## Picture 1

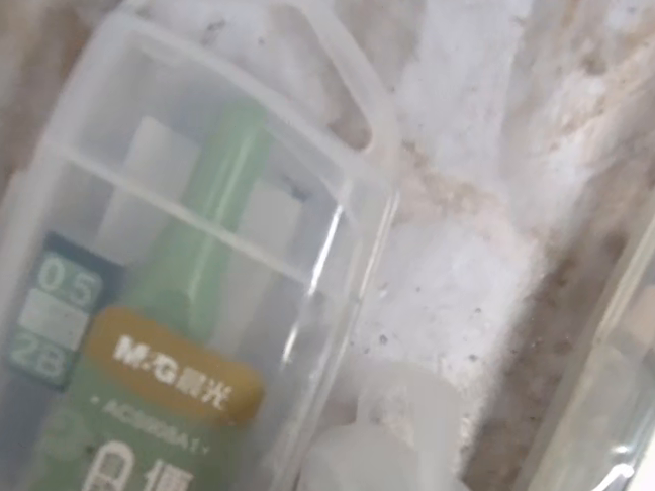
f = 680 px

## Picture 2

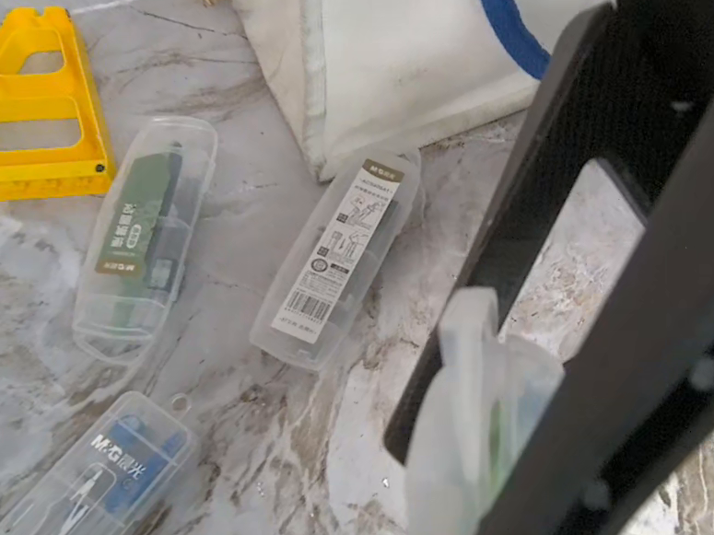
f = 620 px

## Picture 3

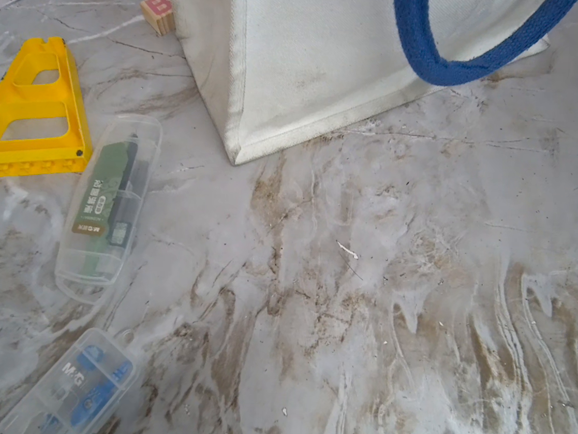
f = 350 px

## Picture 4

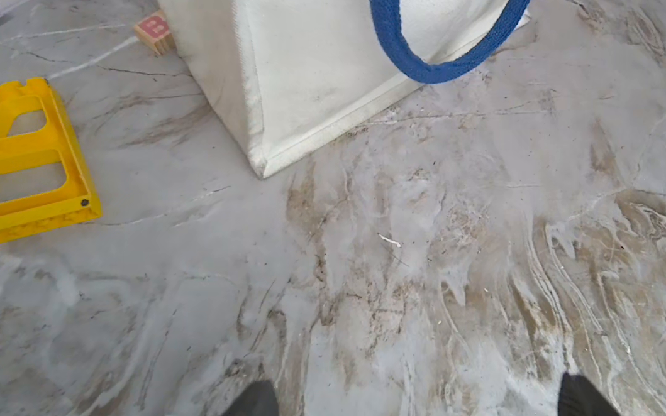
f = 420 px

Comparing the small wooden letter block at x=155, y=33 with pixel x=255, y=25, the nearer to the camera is pixel x=255, y=25.
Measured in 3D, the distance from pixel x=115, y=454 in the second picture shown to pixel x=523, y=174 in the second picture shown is 0.26 m.
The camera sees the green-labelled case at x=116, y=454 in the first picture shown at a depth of 0.09 m.
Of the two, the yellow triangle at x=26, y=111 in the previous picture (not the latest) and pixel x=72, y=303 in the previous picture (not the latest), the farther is the yellow triangle at x=26, y=111 in the previous picture (not the latest).
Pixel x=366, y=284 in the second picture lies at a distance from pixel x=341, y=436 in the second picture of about 0.08 m.
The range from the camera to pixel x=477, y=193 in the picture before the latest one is 0.28 m.
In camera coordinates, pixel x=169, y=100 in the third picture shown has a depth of 0.31 m.
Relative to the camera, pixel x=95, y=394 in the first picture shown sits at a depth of 0.09 m.
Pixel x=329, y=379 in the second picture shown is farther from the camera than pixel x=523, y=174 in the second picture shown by 0.23 m.
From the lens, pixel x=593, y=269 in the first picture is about 0.10 m away.
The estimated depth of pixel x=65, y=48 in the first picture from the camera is 0.09 m.
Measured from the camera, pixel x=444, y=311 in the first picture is 0.10 m away.
